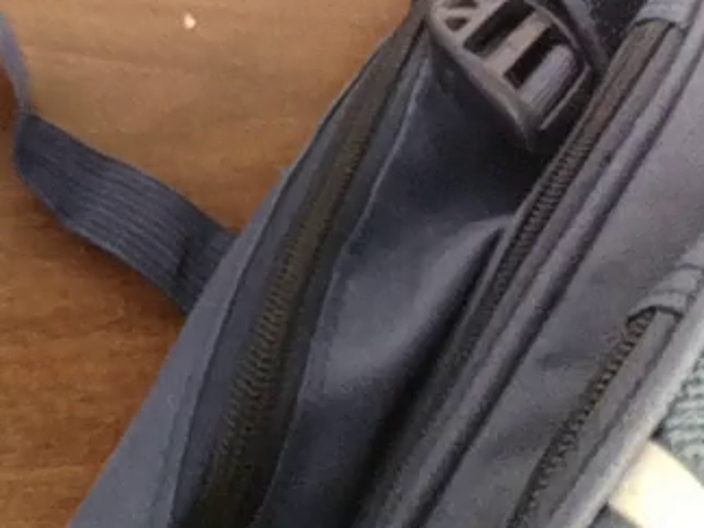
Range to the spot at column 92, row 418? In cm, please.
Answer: About 16.5 cm.
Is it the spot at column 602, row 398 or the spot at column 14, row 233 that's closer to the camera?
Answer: The spot at column 602, row 398.
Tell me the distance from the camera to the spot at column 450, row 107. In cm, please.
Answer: About 14.0 cm.
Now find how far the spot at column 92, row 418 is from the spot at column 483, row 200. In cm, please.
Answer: About 10.3 cm.
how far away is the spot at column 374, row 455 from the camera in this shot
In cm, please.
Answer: About 12.0 cm.
